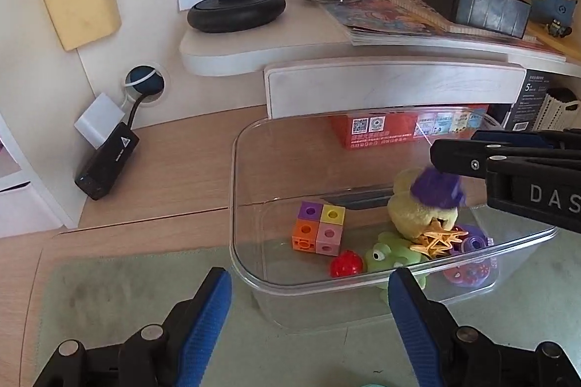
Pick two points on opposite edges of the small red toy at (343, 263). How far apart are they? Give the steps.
Actual size ≈ 2.5 cm
Edge pixels: (329, 265), (363, 261)
Apparent size = sqrt((363 - 329)^2 + (265 - 261)^2) = 34 px
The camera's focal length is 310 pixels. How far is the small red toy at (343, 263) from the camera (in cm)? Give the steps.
Distance = focal length * actual size / apparent size = 310 * 2.5 / 34 = 22.8 cm
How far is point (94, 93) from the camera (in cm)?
34.1
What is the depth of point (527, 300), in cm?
22.1
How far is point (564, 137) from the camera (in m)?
0.123
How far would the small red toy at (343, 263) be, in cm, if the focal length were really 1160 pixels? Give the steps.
Distance = focal length * actual size / apparent size = 1160 * 2.5 / 34 = 85.3 cm
